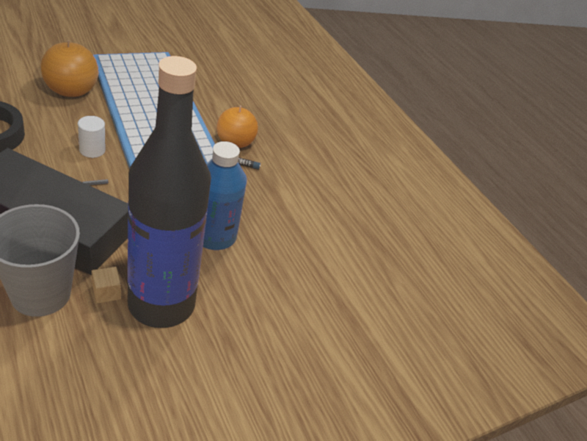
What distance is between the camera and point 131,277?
643 millimetres

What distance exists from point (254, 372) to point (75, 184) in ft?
1.028

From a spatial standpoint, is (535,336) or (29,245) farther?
(535,336)

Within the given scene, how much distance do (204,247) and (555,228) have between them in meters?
1.822

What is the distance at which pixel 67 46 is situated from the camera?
0.913 m

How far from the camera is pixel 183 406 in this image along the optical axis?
2.023ft

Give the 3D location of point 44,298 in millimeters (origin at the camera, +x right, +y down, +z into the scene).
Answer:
(-256, 80, 637)

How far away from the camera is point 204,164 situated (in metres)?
0.572

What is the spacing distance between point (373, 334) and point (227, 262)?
198 mm

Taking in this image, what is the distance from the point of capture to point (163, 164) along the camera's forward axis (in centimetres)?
54.2

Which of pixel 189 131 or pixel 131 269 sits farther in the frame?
pixel 131 269

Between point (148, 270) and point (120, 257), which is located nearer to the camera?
point (148, 270)

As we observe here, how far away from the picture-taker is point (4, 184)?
2.383 feet

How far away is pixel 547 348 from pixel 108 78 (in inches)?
29.43

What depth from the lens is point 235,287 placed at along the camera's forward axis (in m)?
0.740

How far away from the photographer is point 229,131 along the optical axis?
2.956 feet

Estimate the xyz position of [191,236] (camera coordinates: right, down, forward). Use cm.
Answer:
(-9.8, 1.5, 59.8)
